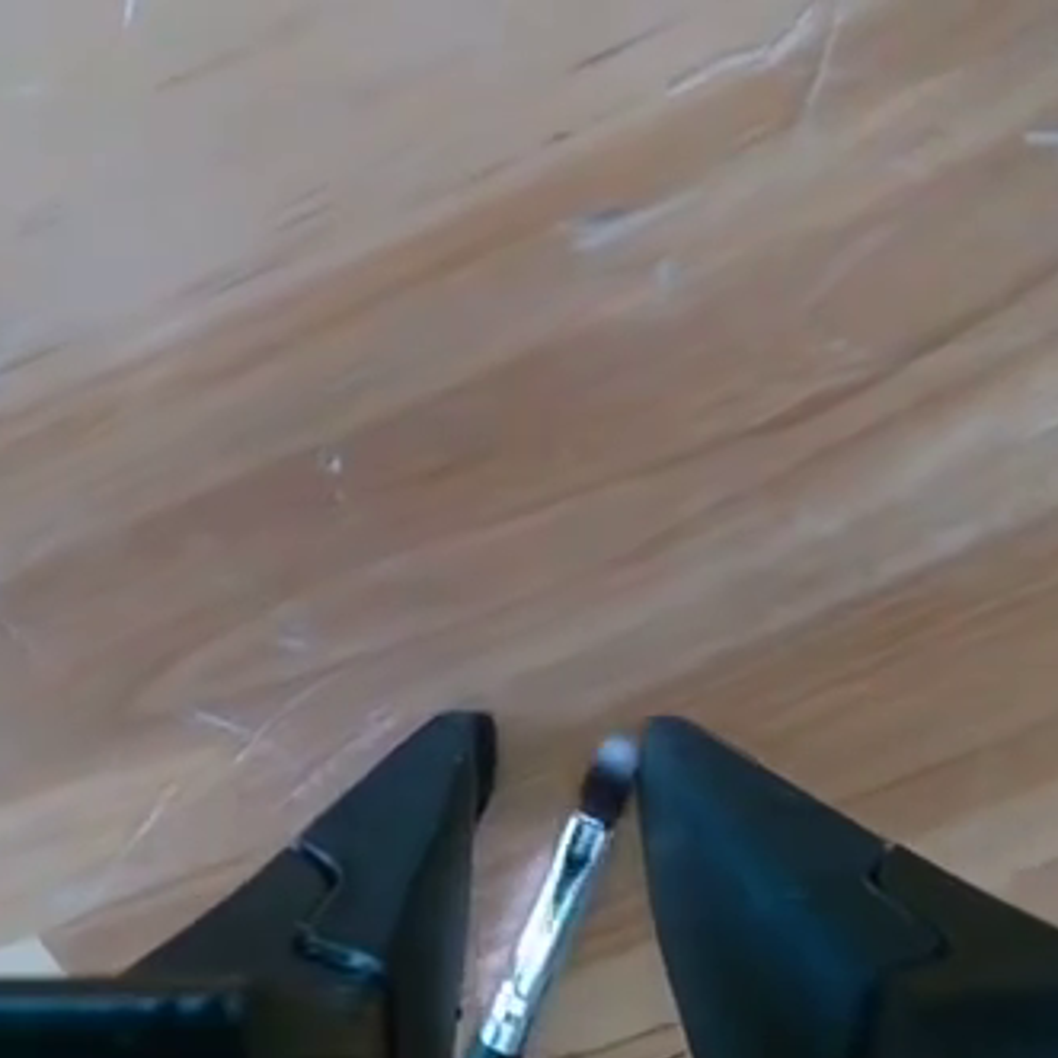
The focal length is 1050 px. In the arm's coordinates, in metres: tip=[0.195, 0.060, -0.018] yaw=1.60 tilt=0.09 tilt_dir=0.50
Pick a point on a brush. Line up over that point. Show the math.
Brush: at (554, 912)
Spot straight below the gripper: (566, 731)
Error right in the image ≈ -0.001 m
Error up in the image ≈ -0.022 m
Image right, in the arm's axes = (cos(yaw), sin(yaw)) = (cos(1.60), sin(1.60)) = (-0.029, 1.000)
Image up, in the arm's axes = (-sin(yaw), cos(yaw)) = (-1.000, -0.029)
Move = error right × image right + error up × image up = -0.001 × (-0.029, 1.000) + (-0.022) × (-1.000, -0.029) = (0.022, 0.000) m
New position = tip + move = (0.195, 0.060) + (0.022, 0.000) = (0.217, 0.060) m
Distance to move = √(0.022² + 0.000²) = 0.022 m
Lined up before the move (within 0.02 m)? 0.022 ≥ 0.02, so no
